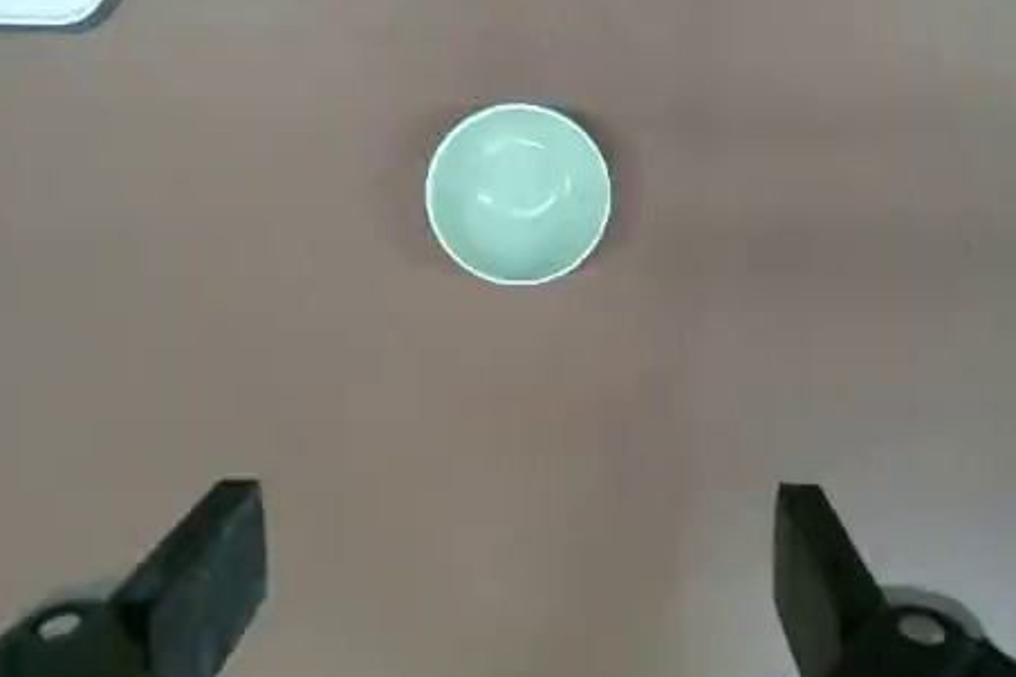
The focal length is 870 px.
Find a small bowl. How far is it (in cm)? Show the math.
Pixel: (521, 193)
Endpoints: (425, 195), (611, 195)
Size in the image = 611 - 425 = 186 px
Physical size: about 12.3 cm
Depth = focal length * physical size / size in the image = 870 * 12.3 / 186 = 57.5 cm
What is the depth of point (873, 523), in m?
0.680
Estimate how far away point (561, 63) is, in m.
0.605
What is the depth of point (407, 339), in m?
0.641
